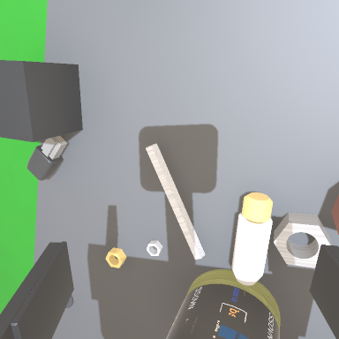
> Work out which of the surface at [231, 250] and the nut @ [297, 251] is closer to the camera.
nut @ [297, 251]
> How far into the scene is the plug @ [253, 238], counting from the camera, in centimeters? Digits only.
15.3
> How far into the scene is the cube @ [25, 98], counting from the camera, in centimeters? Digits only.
15.4
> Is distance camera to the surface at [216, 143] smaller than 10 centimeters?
No.
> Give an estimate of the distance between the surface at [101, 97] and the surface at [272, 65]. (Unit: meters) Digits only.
0.106
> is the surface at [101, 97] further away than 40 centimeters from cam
No.
